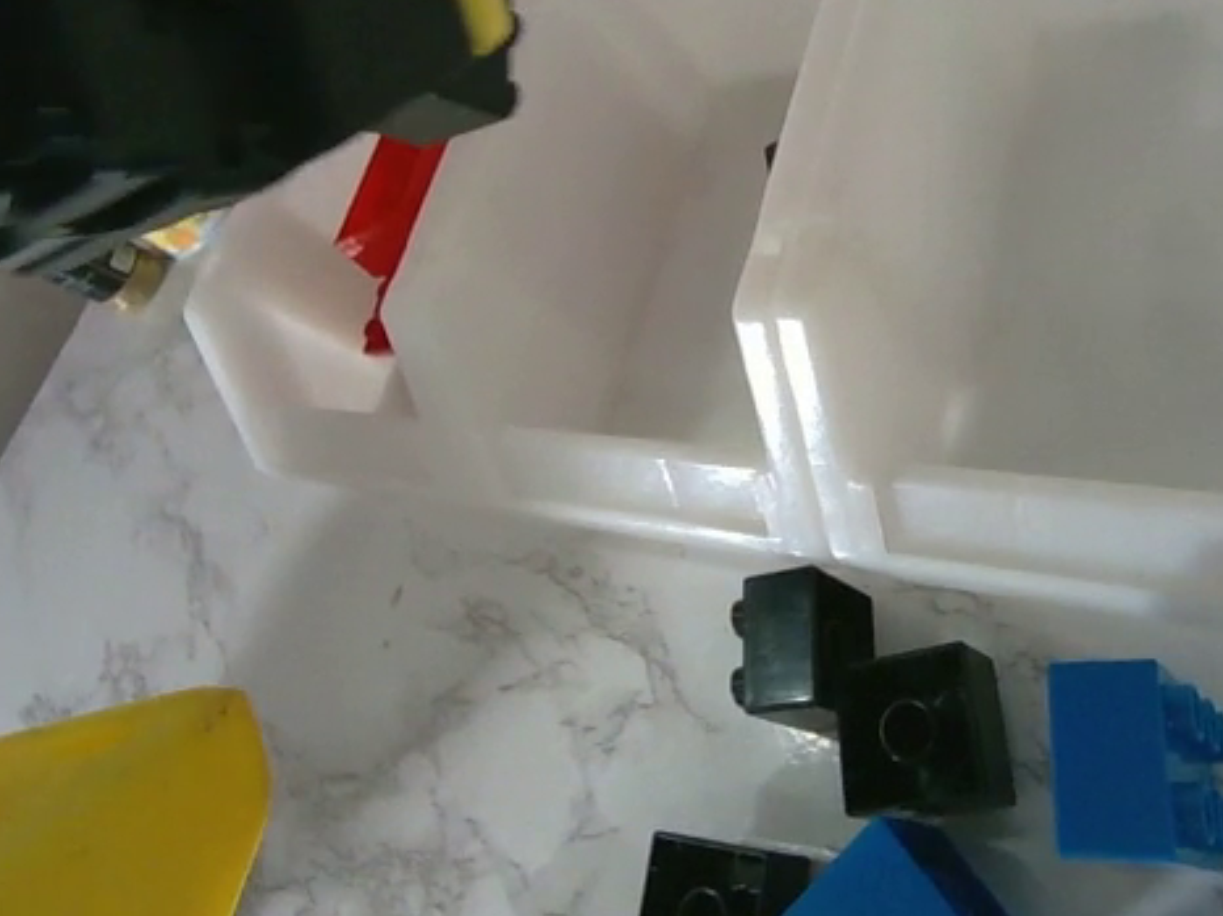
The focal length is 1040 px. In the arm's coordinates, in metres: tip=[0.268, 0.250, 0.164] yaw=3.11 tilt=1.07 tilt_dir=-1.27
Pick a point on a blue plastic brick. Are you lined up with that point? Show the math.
Blue plastic brick: at (1137, 736)
Going straight down, the gripper lands at: (1096, 855)
Offset right in the picture: about 0.009 m
Offset up in the picture: about 0.017 m
Picture right, in the arm's axes = (cos(yaw), sin(yaw)) = (cos(3.11), sin(3.11)) = (-1.000, 0.032)
Picture up, in the arm's axes = (-sin(yaw), cos(yaw)) = (-0.032, -1.000)
Move = offset right * picture right + offset up * picture up = 0.009 * (-1.000, 0.032) + 0.017 * (-0.032, -1.000) = (-0.010, -0.017) m
New position = tip + move = (0.268, 0.250) + (-0.010, -0.017) = (0.258, 0.233) m
Length of the move = sqrt((-0.010)^2 + (-0.017)^2) = 0.01972 m
Lined up (within 0.02 m)? 0.01972 < 0.02, so yes
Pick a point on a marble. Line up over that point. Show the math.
Marble: at (489, 696)
Going straight down, the gripper lands at: (1096, 855)
Offset right in the picture: about -0.188 m
Offset up in the picture: about 0.055 m
Picture right, in the arm's axes = (cos(yaw), sin(yaw)) = (cos(3.11), sin(3.11)) = (-1.000, 0.032)
Picture up, in the arm's axes = (-sin(yaw), cos(yaw)) = (-0.032, -1.000)
Move = offset right * picture right + offset up * picture up = -0.188 * (-1.000, 0.032) + 0.055 * (-0.032, -1.000) = (0.186, -0.061) m
New position = tip + move = (0.268, 0.250) + (0.186, -0.061) = (0.454, 0.189) m
Length of the move = sqrt(0.186^2 + (-0.061)^2) = 0.196 m
Already lined up (within 0.02 m)? 0.196 >= 0.02, so no
